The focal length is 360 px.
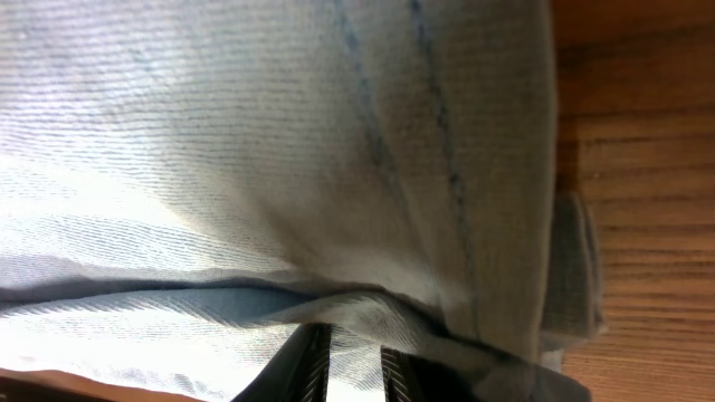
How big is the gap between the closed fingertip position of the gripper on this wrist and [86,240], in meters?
0.076

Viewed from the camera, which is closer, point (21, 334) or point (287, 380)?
point (287, 380)

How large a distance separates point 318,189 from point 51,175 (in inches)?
2.44

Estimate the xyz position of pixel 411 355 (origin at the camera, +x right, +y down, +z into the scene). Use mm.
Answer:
(11, 30, 69)

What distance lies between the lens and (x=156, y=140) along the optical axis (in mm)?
65

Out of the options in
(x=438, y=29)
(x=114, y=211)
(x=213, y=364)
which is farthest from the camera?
(x=213, y=364)

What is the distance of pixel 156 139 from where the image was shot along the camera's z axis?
0.212 feet

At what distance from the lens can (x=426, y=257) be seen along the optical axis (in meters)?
0.072

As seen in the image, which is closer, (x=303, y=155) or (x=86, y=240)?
(x=303, y=155)

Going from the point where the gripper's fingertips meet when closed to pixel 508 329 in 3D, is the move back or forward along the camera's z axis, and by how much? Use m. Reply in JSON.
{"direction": "back", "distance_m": 0.019}

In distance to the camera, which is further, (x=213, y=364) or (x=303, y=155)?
(x=213, y=364)

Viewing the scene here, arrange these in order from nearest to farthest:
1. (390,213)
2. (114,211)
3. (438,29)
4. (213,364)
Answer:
(438,29) < (390,213) < (114,211) < (213,364)

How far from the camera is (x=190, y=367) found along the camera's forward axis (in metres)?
0.133

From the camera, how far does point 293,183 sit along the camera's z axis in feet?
0.212

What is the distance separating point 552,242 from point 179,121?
0.068m

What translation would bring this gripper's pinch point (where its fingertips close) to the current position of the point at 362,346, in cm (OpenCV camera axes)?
(0.2, 0.4, 0.2)

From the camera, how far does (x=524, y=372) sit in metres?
0.082

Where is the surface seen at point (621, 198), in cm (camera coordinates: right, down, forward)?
(4.1, 0.0, 5.5)

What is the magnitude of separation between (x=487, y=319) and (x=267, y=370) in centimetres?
4.5

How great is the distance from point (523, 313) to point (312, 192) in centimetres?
4.9

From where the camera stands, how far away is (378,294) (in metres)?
0.082

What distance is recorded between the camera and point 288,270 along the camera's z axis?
86mm

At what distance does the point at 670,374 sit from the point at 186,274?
12.6 cm

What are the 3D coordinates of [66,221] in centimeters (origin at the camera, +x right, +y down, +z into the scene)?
(-7.5, 0.6, 9.4)

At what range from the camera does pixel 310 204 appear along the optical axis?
68 millimetres

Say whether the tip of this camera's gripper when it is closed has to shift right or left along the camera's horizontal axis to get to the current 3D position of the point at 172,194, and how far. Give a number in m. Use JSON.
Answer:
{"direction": "left", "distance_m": 0.037}
